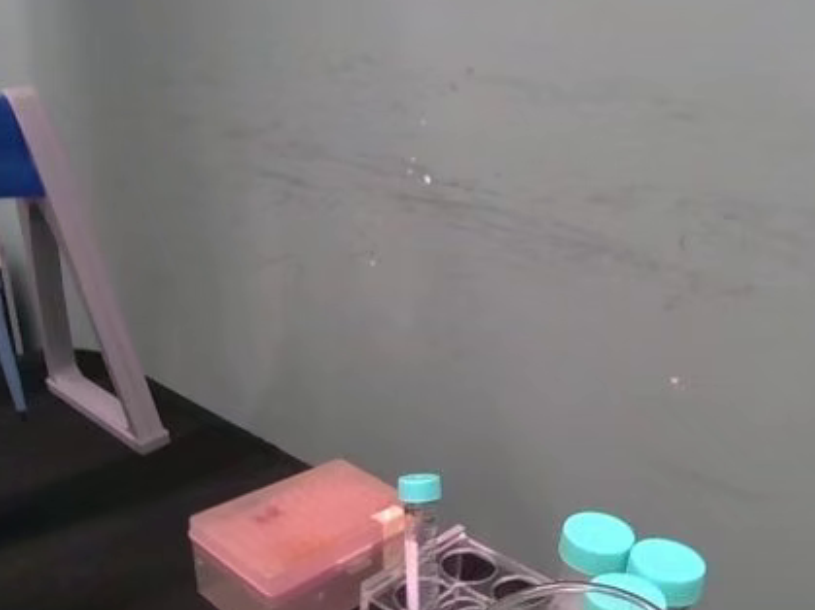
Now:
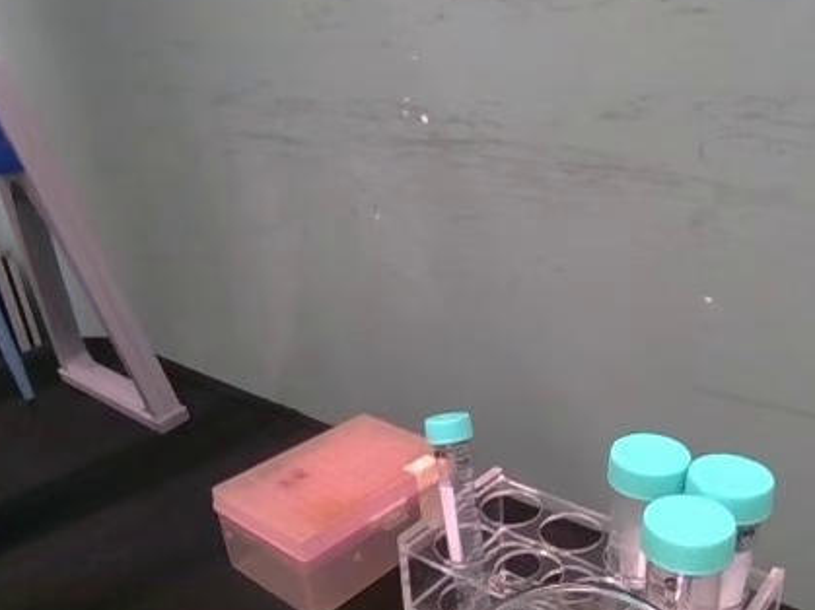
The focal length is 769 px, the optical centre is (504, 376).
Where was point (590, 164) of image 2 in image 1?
[578, 241]
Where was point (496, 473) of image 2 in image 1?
[458, 530]
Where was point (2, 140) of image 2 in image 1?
[30, 167]
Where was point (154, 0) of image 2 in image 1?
[183, 34]
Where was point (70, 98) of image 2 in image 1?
[87, 112]
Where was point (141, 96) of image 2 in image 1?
[157, 120]
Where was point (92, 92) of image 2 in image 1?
[109, 109]
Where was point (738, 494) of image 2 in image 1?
[671, 578]
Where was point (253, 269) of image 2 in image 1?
[245, 297]
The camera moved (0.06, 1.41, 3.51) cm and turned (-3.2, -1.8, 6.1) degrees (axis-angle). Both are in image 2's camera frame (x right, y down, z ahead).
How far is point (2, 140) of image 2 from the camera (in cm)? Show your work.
Same point in image 1: (30, 167)
Lens distortion: small
Corrected for the turn = (30, 167) rotated by (3.2, 1.8, -6.1) degrees = (34, 175)
Disparity in y = 175 - 140 = 35 px
Pixels from centre = 175 - 376 = -201 px
Depth = (focal length × move down - pixels from centre × move ahead) / disparity = (769 × 1.41 - (-201) × 3.51) / 35 = (1084.29 - (-705.51)) / 35 = 1789.8 / 35 = 51.1 cm
